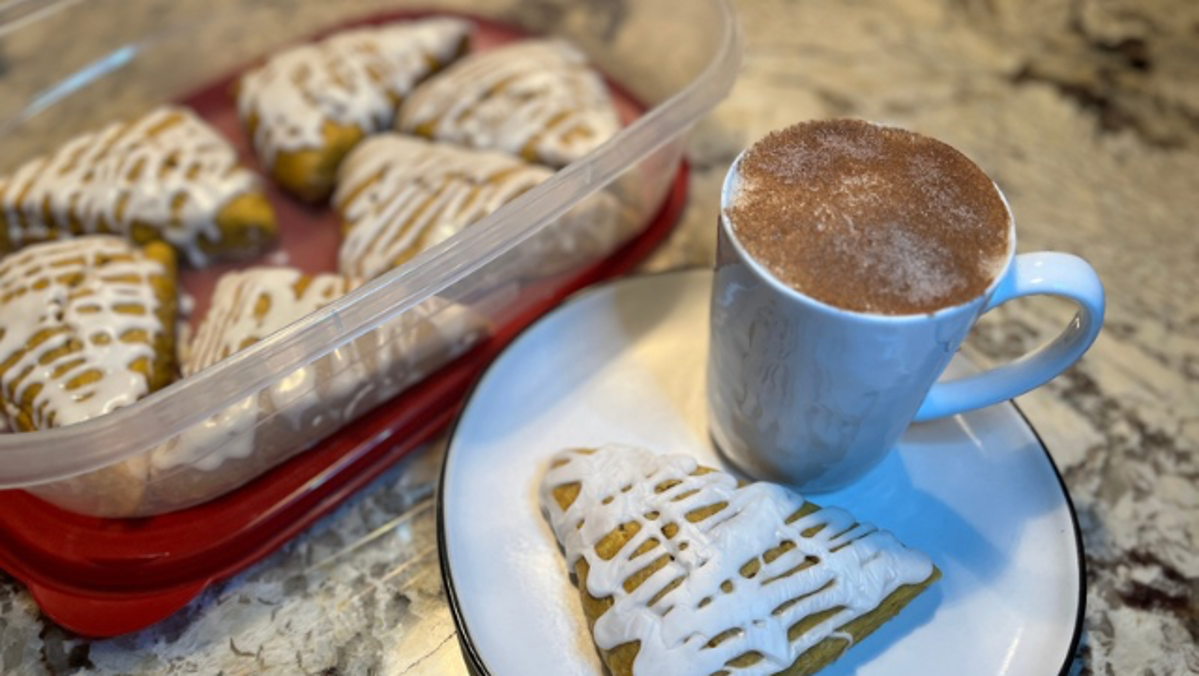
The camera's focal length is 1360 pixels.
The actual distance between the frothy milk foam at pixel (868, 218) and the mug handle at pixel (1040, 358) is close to 3.0in.
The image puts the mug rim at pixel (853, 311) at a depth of 14.5in.
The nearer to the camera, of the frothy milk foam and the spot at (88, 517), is the frothy milk foam.
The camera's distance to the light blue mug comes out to 15.1in.
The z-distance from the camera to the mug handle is 16.4in.
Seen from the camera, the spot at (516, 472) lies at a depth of 18.1in.
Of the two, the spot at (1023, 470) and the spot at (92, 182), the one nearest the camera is the spot at (1023, 470).
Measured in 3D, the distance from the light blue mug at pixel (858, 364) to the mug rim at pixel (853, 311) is 0.8in.
